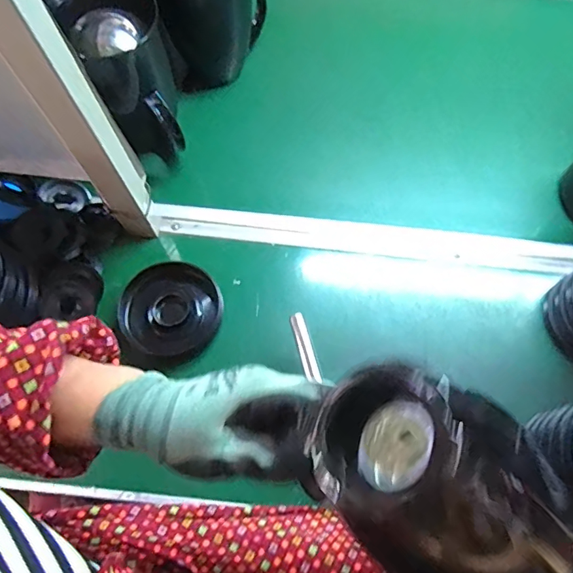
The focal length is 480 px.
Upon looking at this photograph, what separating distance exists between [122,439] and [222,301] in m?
0.295

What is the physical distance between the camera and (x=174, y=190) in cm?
70.0

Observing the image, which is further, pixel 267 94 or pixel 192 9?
pixel 267 94

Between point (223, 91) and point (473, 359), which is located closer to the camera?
point (473, 359)

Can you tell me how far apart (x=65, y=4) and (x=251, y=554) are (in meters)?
0.634

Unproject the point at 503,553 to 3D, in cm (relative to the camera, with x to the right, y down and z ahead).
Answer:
(13.8, 17.0, 28.5)

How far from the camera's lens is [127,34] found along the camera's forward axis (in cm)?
60.1

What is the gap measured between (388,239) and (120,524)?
0.449 m

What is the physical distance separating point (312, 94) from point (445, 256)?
14.32 inches

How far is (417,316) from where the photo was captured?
1.939 feet

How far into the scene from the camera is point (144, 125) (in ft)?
2.315

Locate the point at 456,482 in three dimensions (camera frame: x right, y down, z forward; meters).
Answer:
(0.122, 0.140, 0.326)

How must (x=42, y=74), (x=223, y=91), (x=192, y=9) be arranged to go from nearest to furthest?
(x=42, y=74), (x=192, y=9), (x=223, y=91)

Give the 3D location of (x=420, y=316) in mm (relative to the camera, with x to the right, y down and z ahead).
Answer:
(171, 39, 591)

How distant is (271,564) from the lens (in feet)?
1.332

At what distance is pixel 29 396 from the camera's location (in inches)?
12.15

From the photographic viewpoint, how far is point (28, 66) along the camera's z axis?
0.473 meters

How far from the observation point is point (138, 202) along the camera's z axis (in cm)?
60.7

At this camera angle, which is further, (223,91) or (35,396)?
(223,91)

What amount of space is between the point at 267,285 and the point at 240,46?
1.215 ft

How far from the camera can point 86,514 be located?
0.440 metres

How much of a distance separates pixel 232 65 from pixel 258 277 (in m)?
0.351

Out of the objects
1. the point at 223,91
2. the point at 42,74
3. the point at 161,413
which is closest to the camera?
the point at 161,413
